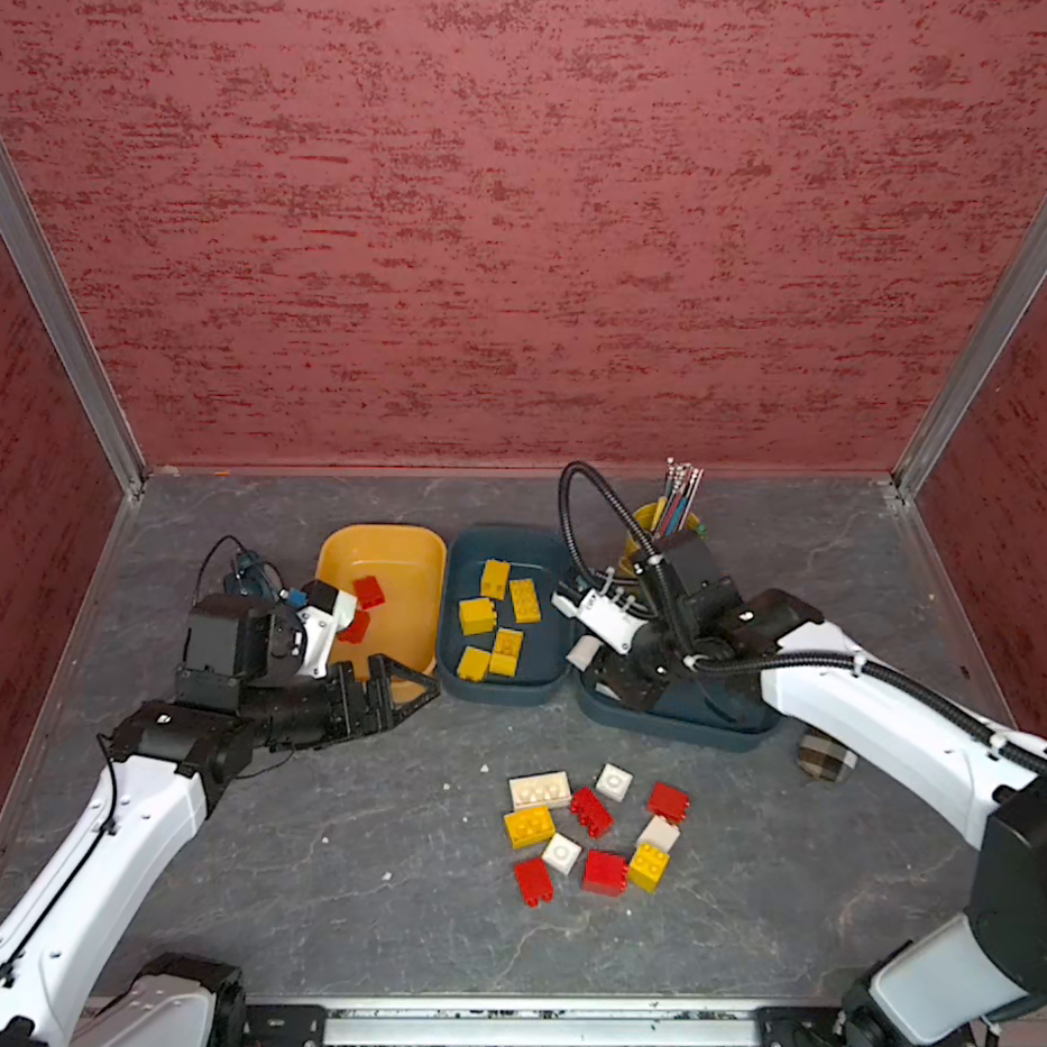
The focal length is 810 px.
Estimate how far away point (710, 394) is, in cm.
116.9
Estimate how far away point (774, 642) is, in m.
0.598
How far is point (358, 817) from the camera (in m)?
0.899
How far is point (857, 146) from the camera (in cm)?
90.1
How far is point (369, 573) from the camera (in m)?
1.119
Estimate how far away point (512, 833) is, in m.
0.883
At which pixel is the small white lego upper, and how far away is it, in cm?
(612, 780), 92.5 cm
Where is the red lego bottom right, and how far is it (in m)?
(606, 876), 0.849 m
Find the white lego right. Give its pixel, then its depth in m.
(660, 832), 0.882 m
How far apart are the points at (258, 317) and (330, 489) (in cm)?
27.4
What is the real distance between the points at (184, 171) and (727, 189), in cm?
62.0
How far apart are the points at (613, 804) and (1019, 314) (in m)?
0.807
